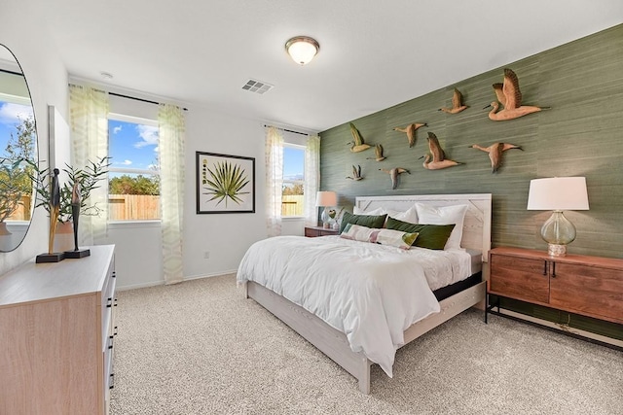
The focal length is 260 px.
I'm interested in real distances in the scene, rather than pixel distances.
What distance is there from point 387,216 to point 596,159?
79.0 inches

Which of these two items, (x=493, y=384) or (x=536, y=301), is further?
(x=536, y=301)

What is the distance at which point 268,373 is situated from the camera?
1.84 m

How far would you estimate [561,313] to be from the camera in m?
2.51

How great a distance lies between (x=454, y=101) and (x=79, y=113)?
4603 mm

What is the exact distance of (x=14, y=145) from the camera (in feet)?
4.58

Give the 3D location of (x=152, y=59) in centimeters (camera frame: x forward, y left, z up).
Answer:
(276, 168, 157)

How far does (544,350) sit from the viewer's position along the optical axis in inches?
85.2

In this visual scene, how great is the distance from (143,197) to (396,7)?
376 centimetres

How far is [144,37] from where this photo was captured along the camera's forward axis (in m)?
2.38

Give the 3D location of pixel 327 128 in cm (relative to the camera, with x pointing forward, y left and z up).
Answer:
(528, -32, 159)

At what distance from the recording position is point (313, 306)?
201 centimetres

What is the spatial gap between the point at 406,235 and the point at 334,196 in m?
2.14

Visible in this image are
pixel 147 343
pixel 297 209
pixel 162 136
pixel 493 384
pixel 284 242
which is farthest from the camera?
pixel 297 209

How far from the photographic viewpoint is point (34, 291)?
1075 mm

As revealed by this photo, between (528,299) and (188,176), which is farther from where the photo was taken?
(188,176)

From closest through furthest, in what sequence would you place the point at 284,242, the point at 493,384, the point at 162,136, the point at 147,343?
the point at 493,384, the point at 147,343, the point at 284,242, the point at 162,136

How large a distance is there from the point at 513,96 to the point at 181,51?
3.46 meters

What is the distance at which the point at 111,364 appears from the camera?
66.4 inches

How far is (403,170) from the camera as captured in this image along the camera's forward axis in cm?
390

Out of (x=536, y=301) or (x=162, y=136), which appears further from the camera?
(x=162, y=136)

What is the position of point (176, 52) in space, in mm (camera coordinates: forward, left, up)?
(2637, 1361, 1563)

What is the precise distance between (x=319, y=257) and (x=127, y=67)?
9.82 feet
